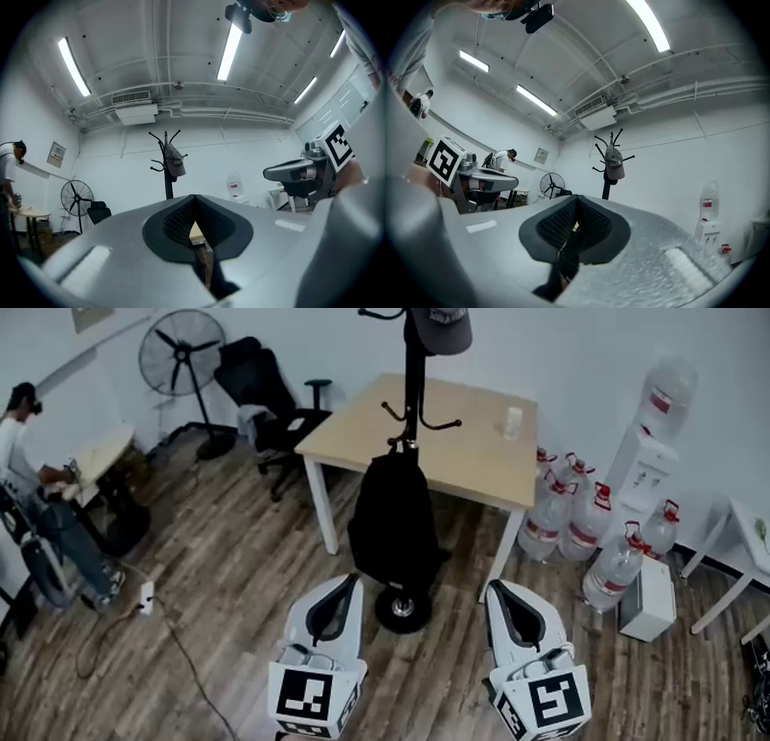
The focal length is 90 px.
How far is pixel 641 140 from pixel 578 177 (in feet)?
6.040

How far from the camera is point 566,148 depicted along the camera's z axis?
363.2cm

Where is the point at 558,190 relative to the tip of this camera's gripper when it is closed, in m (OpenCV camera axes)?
(-0.564, 1.143, 2.523)

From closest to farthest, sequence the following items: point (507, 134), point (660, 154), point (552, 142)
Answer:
point (660, 154), point (507, 134), point (552, 142)

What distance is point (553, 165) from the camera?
372.4 cm

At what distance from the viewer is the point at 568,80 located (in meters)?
1.886

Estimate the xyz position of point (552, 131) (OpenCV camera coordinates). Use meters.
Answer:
(-1.015, -0.829, 3.624)

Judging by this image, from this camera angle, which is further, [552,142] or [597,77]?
[552,142]

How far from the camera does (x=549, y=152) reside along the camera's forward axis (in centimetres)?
363.3

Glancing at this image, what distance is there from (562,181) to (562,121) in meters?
2.066

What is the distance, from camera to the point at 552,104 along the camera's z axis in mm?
2576

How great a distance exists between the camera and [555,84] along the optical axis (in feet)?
6.702

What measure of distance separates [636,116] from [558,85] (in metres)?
2.124

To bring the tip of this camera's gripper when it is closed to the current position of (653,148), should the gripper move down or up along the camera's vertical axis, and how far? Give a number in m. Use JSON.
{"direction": "up", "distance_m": 0.102}

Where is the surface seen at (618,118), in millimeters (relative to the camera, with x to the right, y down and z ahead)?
(1122, -914, 2283)

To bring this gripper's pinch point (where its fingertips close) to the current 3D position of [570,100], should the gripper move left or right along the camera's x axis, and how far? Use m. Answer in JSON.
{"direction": "left", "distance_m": 0.221}

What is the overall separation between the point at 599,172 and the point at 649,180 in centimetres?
109.2

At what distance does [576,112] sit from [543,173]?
2548mm

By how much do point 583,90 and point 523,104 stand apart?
204.7cm

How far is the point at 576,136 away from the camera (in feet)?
11.442

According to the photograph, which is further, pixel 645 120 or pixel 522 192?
pixel 522 192

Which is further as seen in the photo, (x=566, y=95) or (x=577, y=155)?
(x=577, y=155)

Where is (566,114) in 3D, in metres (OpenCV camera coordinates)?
(-0.366, -1.188, 2.784)

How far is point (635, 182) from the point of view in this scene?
4.657ft

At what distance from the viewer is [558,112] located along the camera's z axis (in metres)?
2.703

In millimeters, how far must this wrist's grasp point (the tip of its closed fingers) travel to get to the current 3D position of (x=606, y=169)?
605

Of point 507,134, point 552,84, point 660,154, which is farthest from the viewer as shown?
point 507,134
